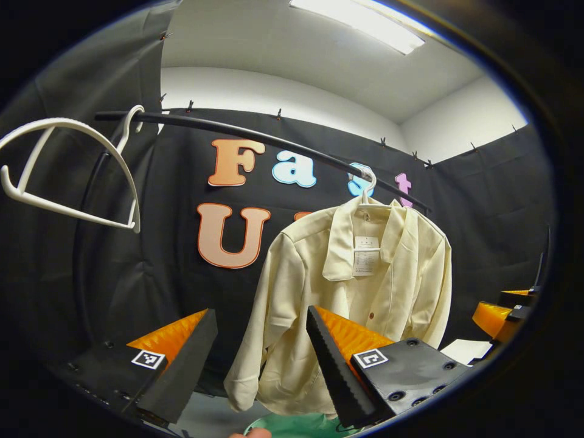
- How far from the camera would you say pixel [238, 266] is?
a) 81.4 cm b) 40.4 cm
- a)
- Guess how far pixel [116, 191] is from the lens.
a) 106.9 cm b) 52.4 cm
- b)
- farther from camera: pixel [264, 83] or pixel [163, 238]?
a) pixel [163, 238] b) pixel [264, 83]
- b)
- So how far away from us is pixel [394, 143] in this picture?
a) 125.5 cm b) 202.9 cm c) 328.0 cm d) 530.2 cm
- b)
